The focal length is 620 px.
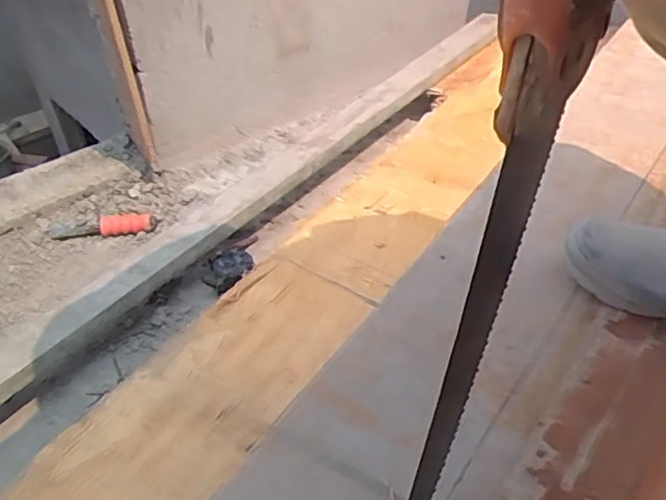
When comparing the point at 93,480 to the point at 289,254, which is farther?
the point at 289,254

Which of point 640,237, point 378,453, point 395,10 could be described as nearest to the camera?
point 378,453

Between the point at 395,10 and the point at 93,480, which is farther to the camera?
the point at 395,10

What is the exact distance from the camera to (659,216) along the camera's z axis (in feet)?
2.22

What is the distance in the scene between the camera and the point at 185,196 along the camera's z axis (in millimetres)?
1118

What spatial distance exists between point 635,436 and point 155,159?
2.791 ft

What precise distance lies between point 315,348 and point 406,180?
1.212 feet

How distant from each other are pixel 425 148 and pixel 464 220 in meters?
0.43

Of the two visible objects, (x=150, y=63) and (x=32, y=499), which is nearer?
(x=32, y=499)

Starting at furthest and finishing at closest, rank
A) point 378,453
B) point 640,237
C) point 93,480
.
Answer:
1. point 93,480
2. point 640,237
3. point 378,453

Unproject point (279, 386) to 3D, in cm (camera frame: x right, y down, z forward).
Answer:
(-6.4, 16.2, 73.4)

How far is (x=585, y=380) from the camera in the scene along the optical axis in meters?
0.53

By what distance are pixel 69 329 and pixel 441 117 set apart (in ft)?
2.39

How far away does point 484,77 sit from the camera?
1.19 metres

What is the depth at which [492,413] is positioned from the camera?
0.51 metres

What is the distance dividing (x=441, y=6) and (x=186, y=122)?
64.9cm

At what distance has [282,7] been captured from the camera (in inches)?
46.10

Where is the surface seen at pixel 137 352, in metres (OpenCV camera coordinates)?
(-0.267, 0.141, 0.838)

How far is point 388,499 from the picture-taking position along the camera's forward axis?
462mm

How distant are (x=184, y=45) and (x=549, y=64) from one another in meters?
0.86

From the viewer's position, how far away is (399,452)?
1.597 ft

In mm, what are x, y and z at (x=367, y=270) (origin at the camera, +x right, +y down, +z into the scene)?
(48, 28, 877)

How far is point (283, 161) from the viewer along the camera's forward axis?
103.5 cm
